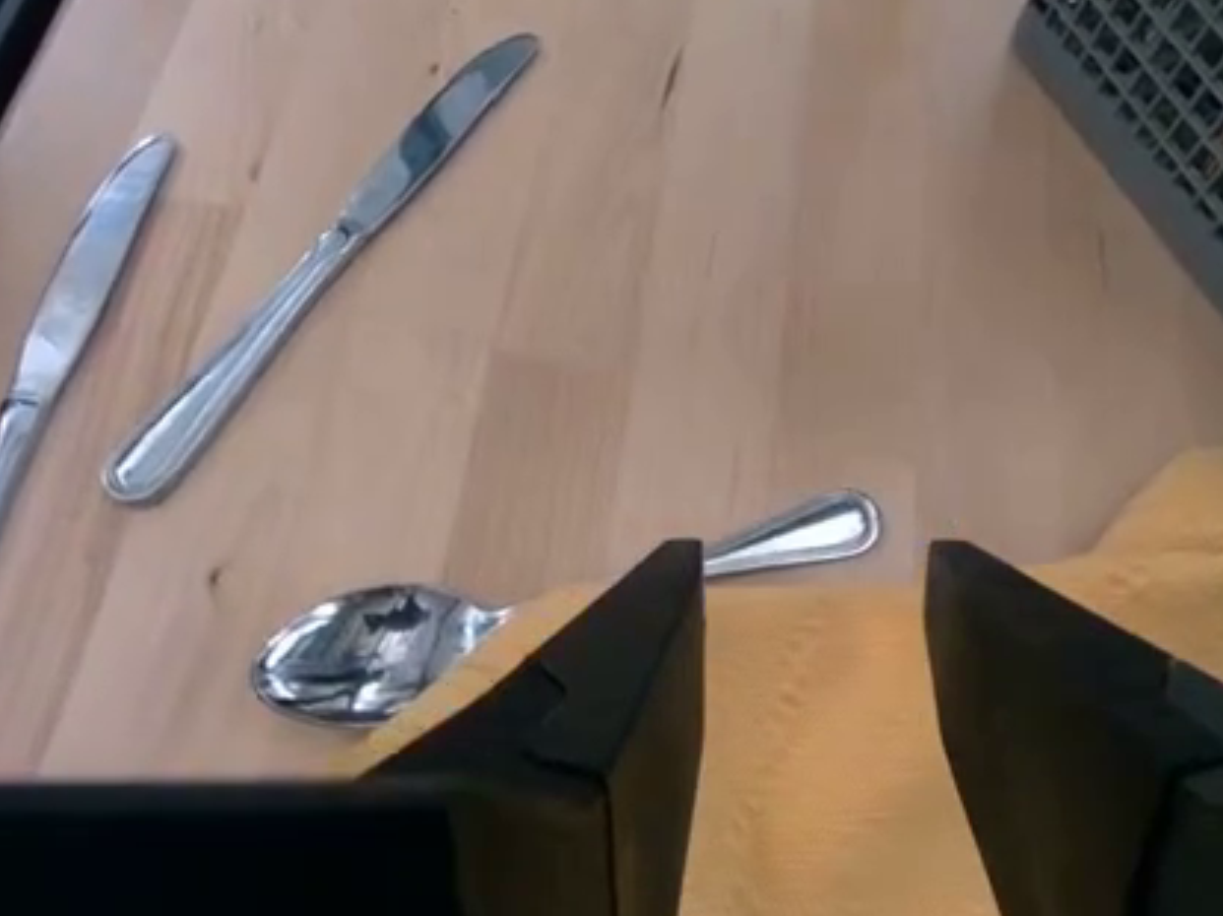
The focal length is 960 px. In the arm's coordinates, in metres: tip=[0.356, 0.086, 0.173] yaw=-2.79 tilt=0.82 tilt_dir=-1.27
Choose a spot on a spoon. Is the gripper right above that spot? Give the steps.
Spoon: pixel (358, 654)
Where the gripper would land: (738, 765)
Gap right in the image ≈ -0.101 m
Gap up in the image ≈ 0.027 m
Image right, in the arm's axes = (cos(yaw), sin(yaw)) = (cos(-2.79), sin(-2.79)) = (-0.939, -0.344)
Image up, in the arm's axes = (-sin(yaw), cos(yaw)) = (0.344, -0.939)
Move = gap right × image right + gap up × image up = -0.101 × (-0.939, -0.344) + 0.027 × (0.344, -0.939) = (0.104, 0.009) m
Target = tip + move = (0.356, 0.086) + (0.104, 0.009) = (0.460, 0.095) m
Distance to move = √(0.104² + 0.009²) = 0.104 m
Lined up (within 0.02 m)? 0.104 ≥ 0.02, so no
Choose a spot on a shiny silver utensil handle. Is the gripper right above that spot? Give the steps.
Shiny silver utensil handle: pixel (155, 459)
Where the gripper would land: (738, 765)
Gap right in the image ≈ -0.172 m
Gap up in the image ≈ 0.085 m
Image right, in the arm's axes = (cos(yaw), sin(yaw)) = (cos(-2.79), sin(-2.79)) = (-0.939, -0.344)
Image up, in the arm's axes = (-sin(yaw), cos(yaw)) = (0.344, -0.939)
Move = gap right × image right + gap up × image up = -0.172 × (-0.939, -0.344) + 0.085 × (0.344, -0.939) = (0.191, -0.021) m
Target = tip + move = (0.356, 0.086) + (0.191, -0.021) = (0.547, 0.065) m
Distance to move = √(0.191² + (-0.021)²) = 0.192 m
Lined up (within 0.02 m)? 0.192 ≥ 0.02, so no
